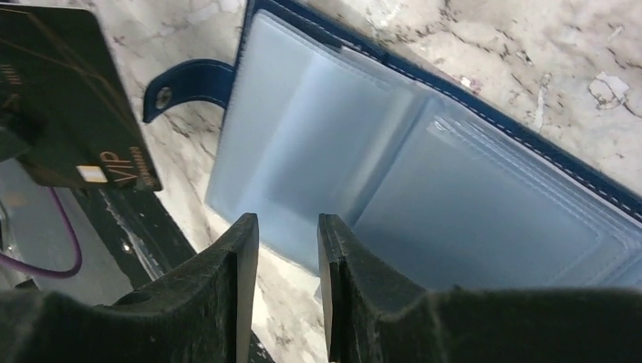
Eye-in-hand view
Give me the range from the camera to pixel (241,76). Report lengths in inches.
about 6 inches
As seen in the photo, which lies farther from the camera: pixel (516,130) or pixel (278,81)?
pixel (278,81)
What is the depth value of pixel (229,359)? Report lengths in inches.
about 4 inches
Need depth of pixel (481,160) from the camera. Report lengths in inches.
about 4 inches
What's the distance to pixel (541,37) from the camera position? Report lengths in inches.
about 4 inches
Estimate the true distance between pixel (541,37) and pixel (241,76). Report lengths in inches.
about 4 inches
